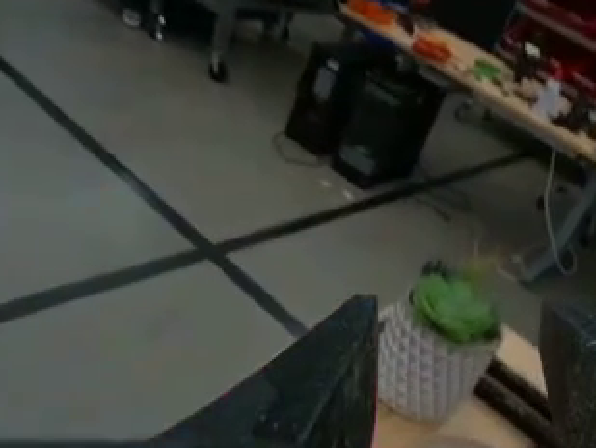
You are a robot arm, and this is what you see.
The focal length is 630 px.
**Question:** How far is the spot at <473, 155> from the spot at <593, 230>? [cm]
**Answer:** 107.2 centimeters

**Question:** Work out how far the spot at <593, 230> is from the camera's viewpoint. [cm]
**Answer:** 332.8 centimeters

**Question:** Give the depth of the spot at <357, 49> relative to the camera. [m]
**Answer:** 3.354 meters

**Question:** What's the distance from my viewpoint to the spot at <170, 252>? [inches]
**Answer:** 93.0 inches

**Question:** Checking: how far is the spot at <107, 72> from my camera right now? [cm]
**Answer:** 350.2 centimeters

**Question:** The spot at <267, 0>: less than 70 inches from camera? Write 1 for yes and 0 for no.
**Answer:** 0

